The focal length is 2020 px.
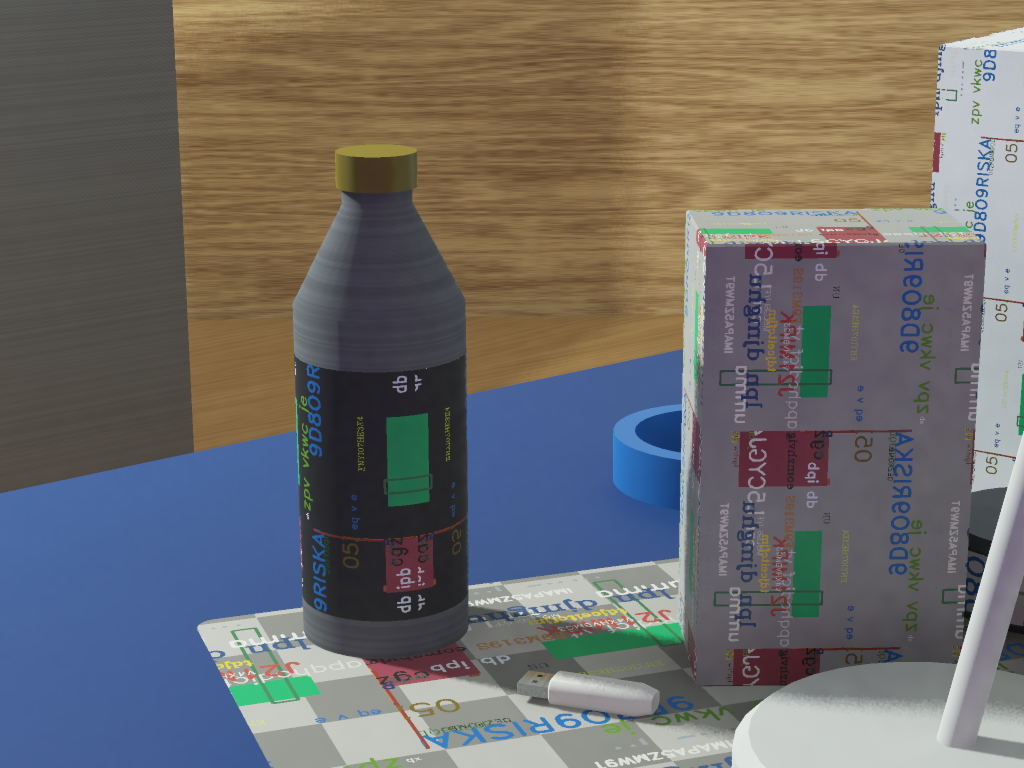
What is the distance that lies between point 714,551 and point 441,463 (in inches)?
4.19

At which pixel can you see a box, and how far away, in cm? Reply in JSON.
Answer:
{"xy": [826, 439], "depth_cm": 70.7}

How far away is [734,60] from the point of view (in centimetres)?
410.6

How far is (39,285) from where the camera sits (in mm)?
1998

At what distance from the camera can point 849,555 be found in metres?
0.719

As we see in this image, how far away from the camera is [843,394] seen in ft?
2.305

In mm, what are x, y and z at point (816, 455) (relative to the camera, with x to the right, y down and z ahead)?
(107, 25, 708)

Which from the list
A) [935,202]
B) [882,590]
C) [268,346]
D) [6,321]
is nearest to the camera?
[882,590]

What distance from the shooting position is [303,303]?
2.421 ft

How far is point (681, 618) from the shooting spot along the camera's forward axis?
2.553 ft

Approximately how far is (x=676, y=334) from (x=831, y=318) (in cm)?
339.2

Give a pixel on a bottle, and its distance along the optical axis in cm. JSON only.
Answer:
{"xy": [381, 423], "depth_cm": 73.2}

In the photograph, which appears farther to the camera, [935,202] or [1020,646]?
[935,202]

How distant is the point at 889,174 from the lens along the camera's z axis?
418.0cm

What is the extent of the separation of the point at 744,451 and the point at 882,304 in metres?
0.070

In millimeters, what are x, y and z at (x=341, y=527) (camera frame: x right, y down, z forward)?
(-63, 53, 746)

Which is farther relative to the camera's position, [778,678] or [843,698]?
[778,678]

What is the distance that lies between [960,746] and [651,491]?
11.83 inches

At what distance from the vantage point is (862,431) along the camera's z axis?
0.706 m
